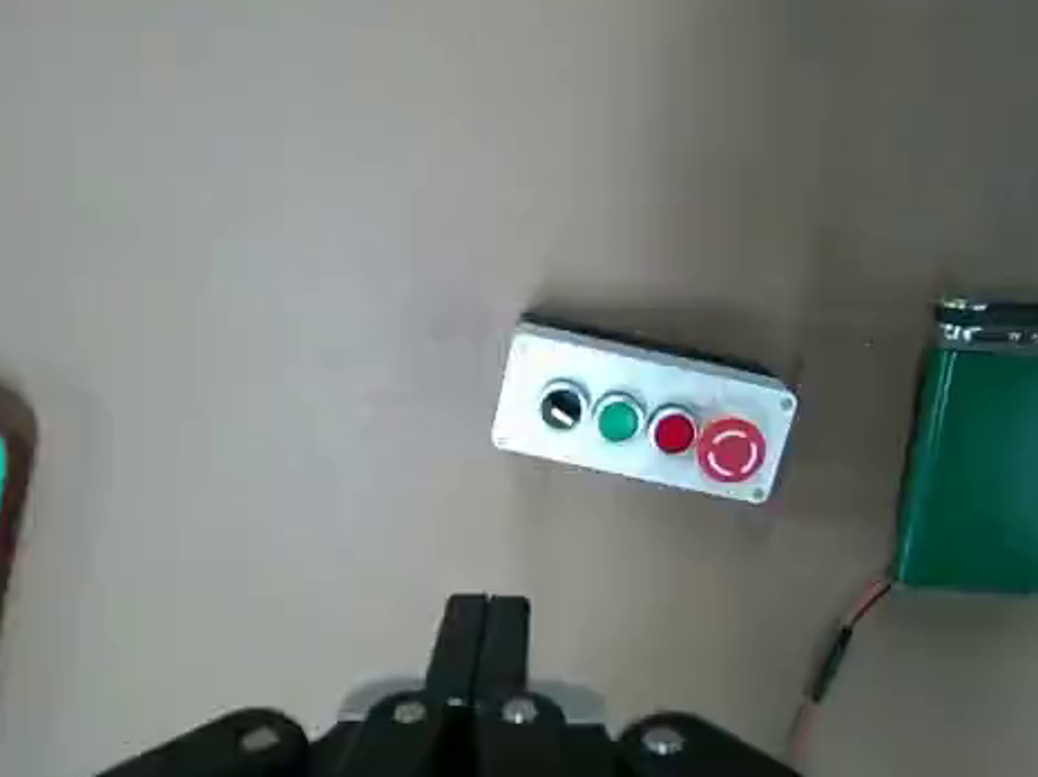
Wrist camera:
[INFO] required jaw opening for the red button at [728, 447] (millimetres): 38
